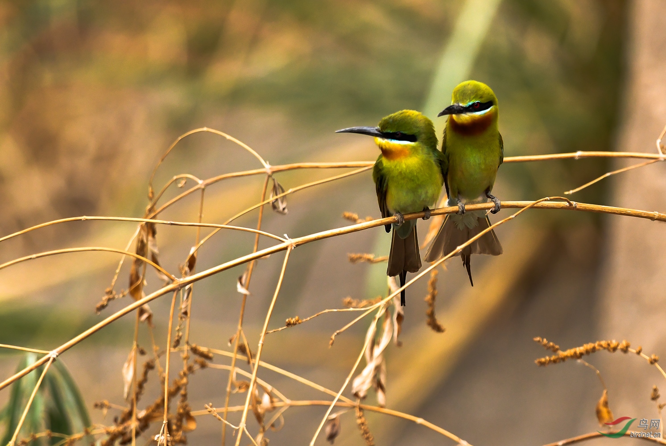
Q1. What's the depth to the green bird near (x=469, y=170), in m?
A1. 0.864 meters.

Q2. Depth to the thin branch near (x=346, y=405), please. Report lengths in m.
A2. 0.803 meters.

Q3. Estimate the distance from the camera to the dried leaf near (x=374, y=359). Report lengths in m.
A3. 0.744 meters.

